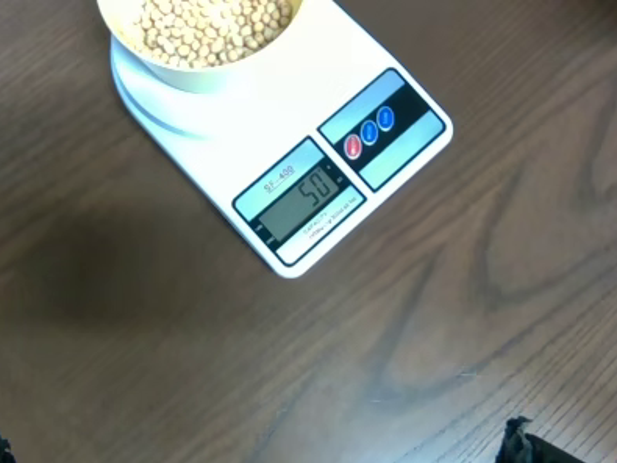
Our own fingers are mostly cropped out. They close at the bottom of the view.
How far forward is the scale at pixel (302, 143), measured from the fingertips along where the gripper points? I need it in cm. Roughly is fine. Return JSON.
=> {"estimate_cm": 26}
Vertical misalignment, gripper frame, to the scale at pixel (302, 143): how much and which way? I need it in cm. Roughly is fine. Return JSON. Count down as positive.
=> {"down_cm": -1}
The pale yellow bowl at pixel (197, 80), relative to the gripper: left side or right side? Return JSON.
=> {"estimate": "left"}
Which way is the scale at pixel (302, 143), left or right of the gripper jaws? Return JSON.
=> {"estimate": "right"}
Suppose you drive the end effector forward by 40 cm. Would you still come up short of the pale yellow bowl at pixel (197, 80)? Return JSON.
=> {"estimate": false}
